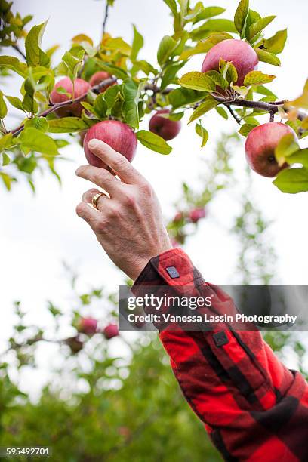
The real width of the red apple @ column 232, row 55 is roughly 2.8 in.
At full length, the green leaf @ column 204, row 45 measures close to 3.2 in.
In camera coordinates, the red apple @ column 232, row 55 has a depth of 35.1 in.
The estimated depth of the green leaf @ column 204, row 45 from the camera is 38.0 in.
